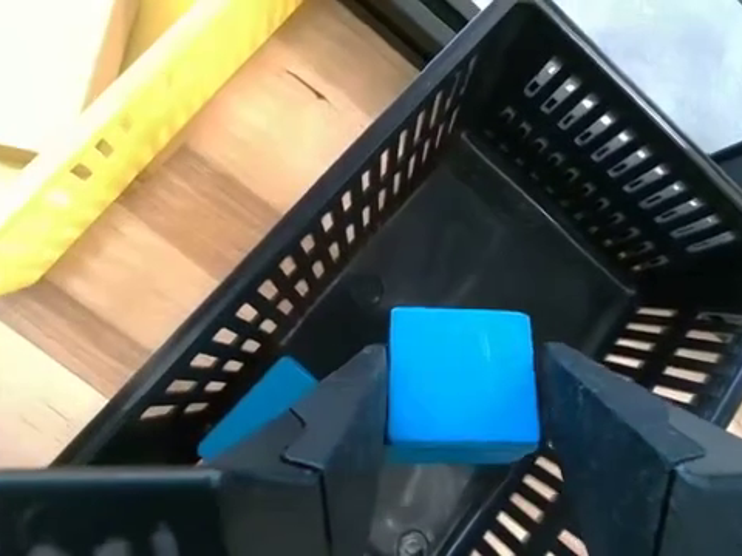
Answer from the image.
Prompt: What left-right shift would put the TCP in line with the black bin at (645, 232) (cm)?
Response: Right 6.1 cm

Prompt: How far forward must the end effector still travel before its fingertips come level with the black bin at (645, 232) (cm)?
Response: 5.8 cm

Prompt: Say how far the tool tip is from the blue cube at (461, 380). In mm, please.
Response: 11 mm

